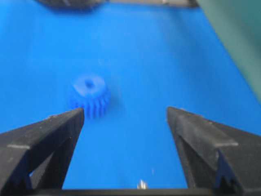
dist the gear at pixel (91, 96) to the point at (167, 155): 5.4 in
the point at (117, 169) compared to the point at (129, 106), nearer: the point at (117, 169)
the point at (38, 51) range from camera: 19.4 in
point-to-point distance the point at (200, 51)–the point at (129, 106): 8.9 in
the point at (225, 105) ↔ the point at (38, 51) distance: 13.8 in
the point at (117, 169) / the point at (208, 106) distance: 7.7 in
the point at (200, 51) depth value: 21.9 in
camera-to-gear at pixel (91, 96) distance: 15.0 in
